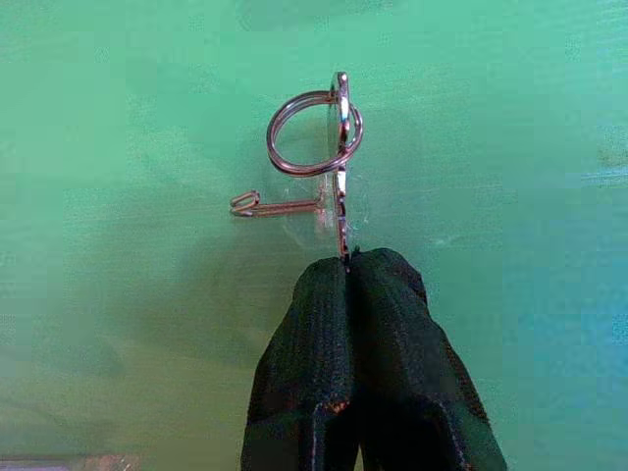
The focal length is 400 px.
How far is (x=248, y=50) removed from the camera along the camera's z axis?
13.2 centimetres

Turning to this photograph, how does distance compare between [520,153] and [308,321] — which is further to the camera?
[520,153]

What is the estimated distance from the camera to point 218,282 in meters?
0.121

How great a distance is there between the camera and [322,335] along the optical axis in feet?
0.217

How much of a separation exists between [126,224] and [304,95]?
0.240ft

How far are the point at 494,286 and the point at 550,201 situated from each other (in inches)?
1.03

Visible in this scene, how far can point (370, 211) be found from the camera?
0.111m

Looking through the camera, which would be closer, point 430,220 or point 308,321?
point 308,321

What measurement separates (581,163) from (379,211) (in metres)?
0.053

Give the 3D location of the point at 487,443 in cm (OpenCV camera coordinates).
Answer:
(2.5, 3.1, 5.7)

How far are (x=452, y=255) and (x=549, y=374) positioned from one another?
0.116ft

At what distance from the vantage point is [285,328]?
7.3 centimetres

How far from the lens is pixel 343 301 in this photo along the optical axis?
76 millimetres

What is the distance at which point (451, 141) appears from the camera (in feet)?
0.362

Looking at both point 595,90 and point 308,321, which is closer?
point 308,321

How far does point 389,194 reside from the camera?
11.1 cm

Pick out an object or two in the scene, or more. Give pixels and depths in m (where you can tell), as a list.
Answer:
- small metal hook (266,208): 0.119 m
- metal key ring (315,133)

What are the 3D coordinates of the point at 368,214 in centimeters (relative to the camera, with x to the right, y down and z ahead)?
(1.5, -0.4, 11.1)
